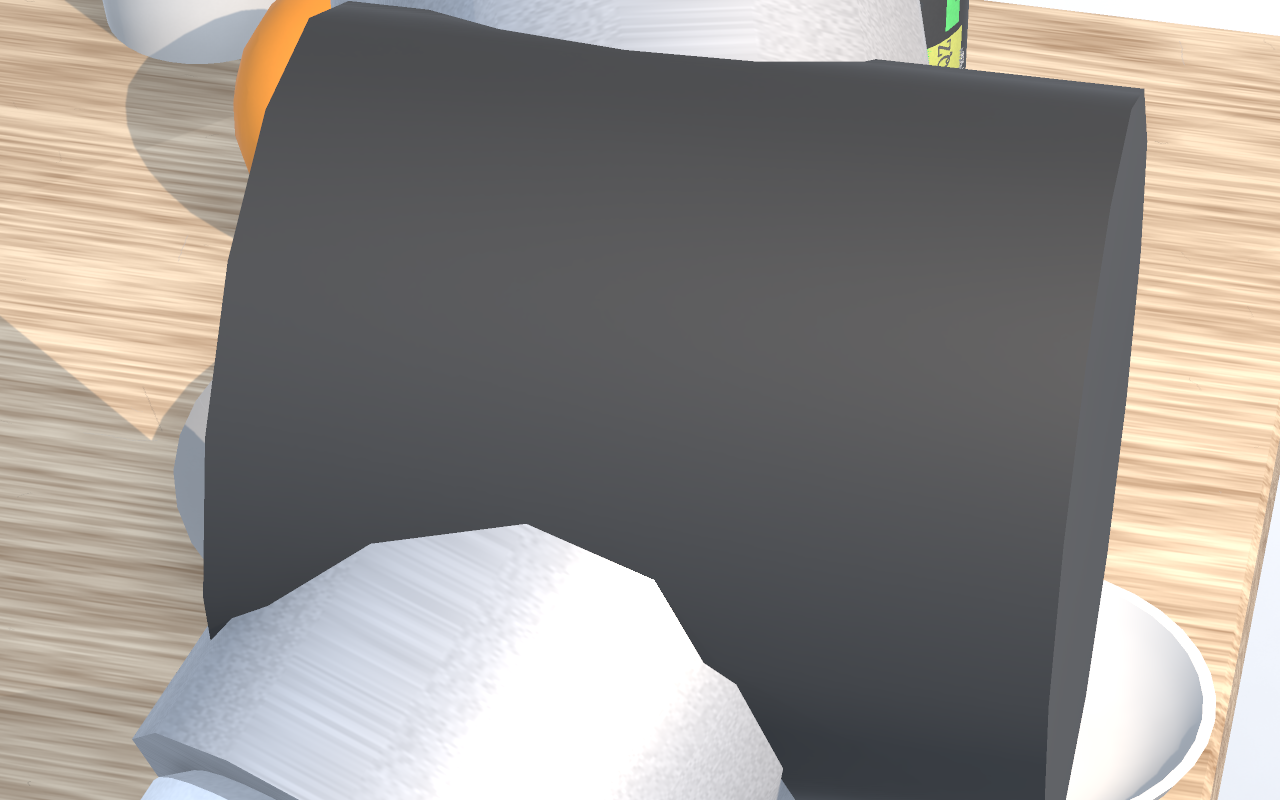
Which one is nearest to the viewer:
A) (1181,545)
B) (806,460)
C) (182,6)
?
(806,460)

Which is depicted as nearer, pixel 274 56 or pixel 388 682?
pixel 388 682

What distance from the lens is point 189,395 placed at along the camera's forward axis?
123.6 cm

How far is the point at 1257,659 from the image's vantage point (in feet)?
5.92

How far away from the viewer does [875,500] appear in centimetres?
54.0

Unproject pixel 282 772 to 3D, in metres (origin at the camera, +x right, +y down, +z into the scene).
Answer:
(-0.040, 0.042, 0.543)

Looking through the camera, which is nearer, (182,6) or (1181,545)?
(1181,545)

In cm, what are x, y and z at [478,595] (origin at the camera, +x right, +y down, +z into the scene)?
(-1.8, 2.2, 54.6)

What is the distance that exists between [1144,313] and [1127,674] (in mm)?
158

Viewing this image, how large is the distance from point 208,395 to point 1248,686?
2.283 feet

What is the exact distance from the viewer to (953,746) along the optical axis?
1.817 feet

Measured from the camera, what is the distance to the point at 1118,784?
1.11 metres

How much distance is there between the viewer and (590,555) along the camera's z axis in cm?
54.8

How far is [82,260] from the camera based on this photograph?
128.3cm

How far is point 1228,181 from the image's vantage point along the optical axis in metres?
1.31

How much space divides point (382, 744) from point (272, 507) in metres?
0.03

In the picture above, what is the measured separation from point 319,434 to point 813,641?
6.1 cm

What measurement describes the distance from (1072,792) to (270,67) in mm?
294

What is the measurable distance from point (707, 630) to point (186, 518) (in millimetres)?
635

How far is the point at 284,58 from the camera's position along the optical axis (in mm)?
1243

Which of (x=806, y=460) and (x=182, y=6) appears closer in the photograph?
(x=806, y=460)

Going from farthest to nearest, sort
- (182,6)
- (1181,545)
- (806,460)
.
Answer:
(182,6) > (1181,545) > (806,460)

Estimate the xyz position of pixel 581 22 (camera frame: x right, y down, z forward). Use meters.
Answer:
(-0.007, -0.045, 0.578)
